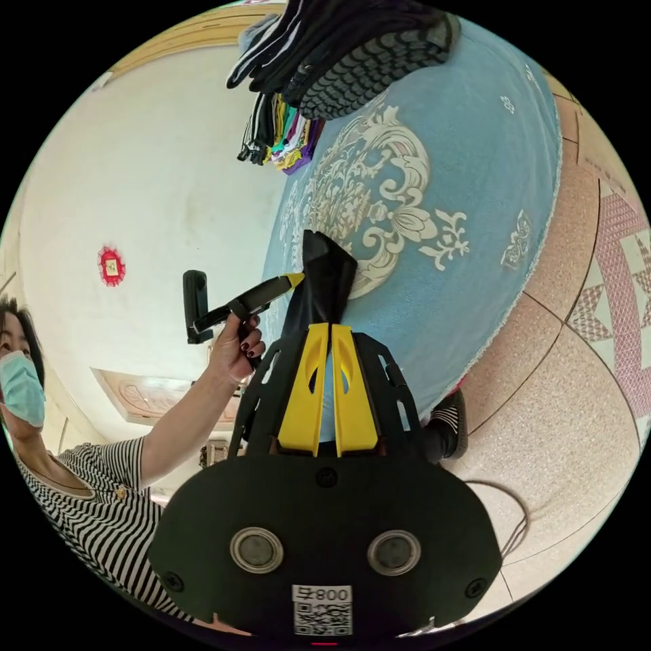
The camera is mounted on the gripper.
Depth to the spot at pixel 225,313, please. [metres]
0.235
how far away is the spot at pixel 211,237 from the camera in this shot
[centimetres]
66.6
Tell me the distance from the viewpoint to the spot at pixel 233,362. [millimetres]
257
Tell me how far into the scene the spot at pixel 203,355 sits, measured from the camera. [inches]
42.4
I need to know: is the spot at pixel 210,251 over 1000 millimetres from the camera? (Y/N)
N.
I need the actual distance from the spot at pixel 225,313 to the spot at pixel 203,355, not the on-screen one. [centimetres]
108.6
